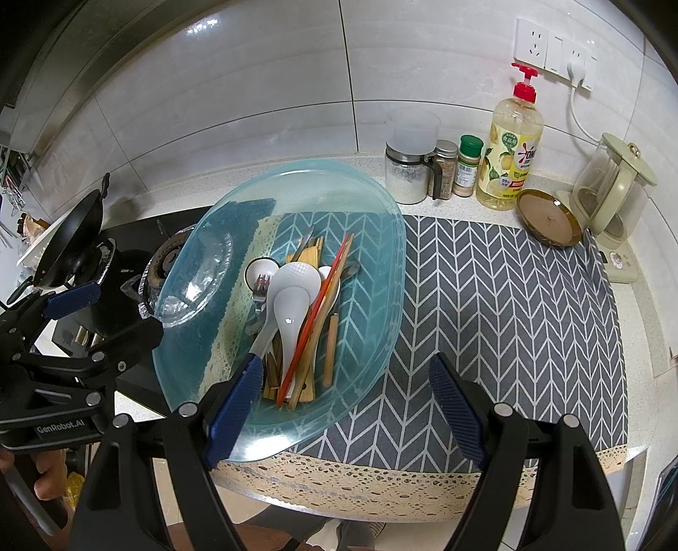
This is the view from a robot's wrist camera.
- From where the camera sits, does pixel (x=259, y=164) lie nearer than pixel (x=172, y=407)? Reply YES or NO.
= NO
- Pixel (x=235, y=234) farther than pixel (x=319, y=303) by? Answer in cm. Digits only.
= 8.1
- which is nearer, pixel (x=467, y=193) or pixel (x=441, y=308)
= pixel (x=441, y=308)
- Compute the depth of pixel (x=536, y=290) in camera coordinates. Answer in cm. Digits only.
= 31.1
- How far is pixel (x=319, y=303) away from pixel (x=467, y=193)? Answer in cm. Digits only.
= 33.6
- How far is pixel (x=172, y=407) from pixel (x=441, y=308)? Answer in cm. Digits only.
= 31.9
